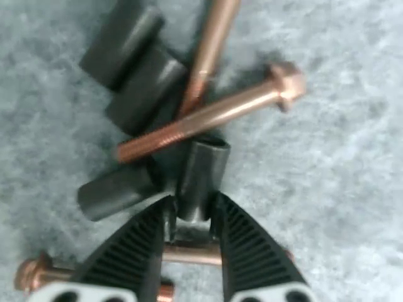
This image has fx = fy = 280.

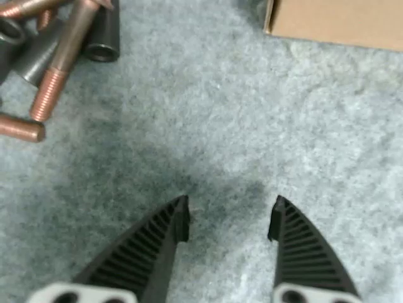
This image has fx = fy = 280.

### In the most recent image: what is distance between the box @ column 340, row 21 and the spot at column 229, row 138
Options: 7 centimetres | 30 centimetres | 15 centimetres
7 centimetres

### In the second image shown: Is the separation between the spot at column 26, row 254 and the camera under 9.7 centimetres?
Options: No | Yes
No

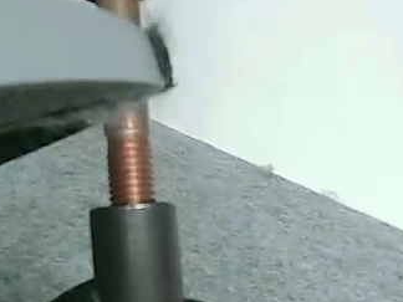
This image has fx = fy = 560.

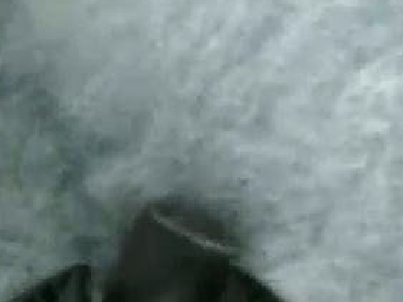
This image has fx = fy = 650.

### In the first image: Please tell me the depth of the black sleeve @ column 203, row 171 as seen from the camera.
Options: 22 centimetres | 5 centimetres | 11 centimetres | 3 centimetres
11 centimetres

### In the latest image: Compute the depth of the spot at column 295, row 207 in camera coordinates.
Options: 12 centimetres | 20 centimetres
12 centimetres

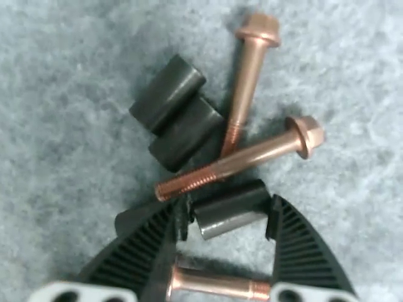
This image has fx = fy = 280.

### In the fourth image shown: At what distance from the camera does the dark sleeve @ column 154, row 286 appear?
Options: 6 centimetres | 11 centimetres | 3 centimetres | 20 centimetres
11 centimetres

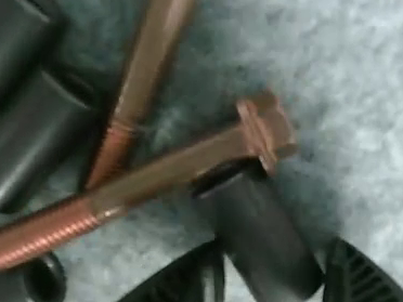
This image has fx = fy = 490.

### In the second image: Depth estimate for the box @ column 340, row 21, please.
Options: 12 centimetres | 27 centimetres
12 centimetres

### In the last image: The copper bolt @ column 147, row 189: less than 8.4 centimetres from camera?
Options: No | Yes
No

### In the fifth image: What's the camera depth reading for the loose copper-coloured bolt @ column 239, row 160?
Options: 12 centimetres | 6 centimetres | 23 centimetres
12 centimetres

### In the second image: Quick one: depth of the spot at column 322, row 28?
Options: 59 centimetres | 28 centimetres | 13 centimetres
13 centimetres

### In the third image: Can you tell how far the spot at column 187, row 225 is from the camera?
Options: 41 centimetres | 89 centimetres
41 centimetres

